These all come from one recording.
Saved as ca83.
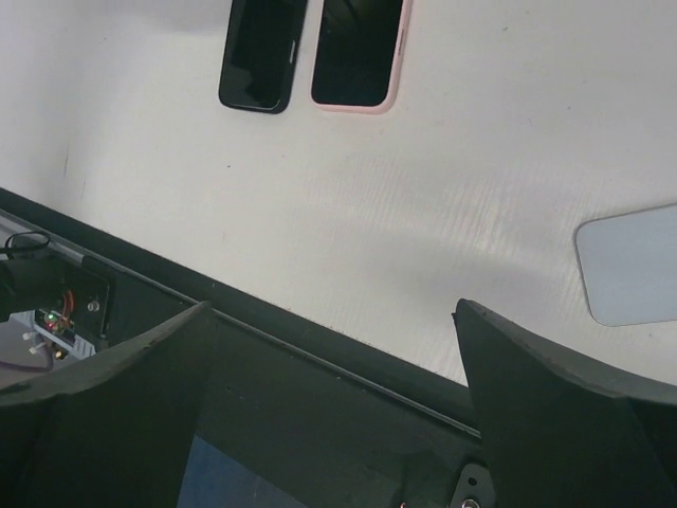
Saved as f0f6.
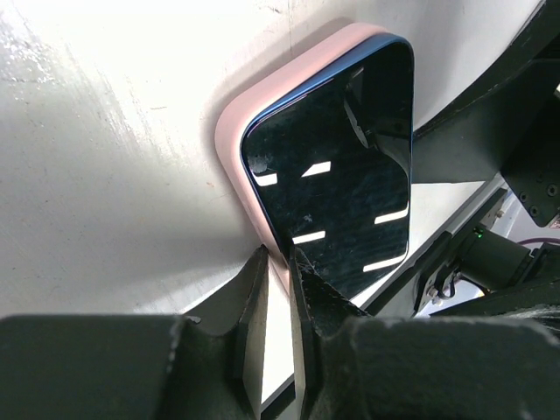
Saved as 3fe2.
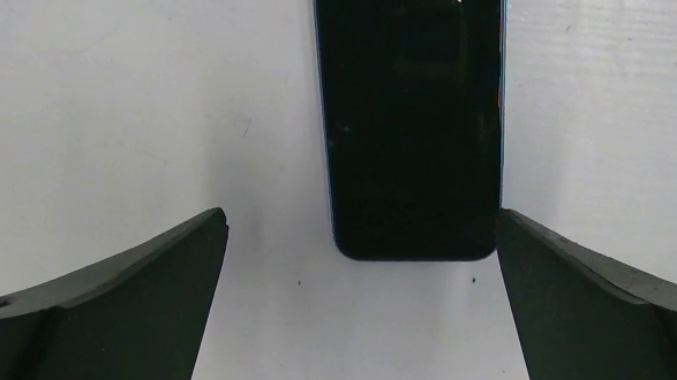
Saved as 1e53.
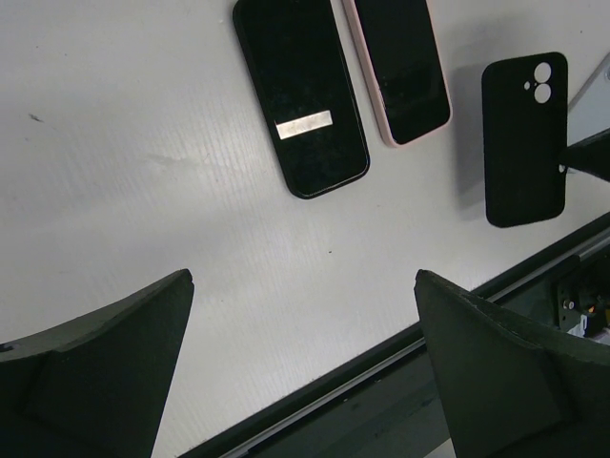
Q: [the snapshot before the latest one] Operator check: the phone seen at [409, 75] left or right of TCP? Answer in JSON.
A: {"value": "right"}
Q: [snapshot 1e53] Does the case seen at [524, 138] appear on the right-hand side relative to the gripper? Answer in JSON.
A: {"value": true}
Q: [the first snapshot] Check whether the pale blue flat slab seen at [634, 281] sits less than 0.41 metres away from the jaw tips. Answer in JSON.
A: {"value": true}
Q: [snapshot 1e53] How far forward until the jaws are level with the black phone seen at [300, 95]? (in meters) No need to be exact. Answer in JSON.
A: {"value_m": 0.18}
